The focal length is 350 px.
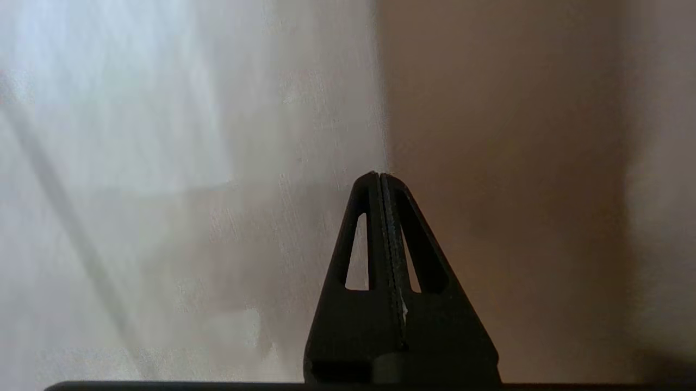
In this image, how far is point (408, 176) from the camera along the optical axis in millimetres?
150
